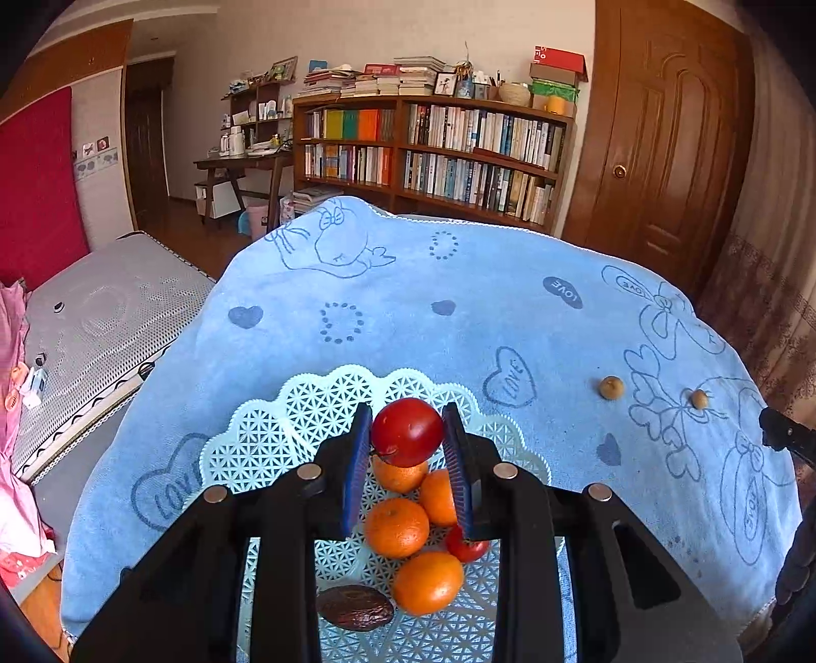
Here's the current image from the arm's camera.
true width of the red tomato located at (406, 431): 2.7 centimetres.
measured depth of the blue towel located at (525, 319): 38.0 centimetres.
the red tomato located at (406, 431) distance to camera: 10.7 centimetres.
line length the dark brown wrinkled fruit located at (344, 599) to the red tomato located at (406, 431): 11.3 centimetres.
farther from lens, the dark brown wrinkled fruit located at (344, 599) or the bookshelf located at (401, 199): The bookshelf.
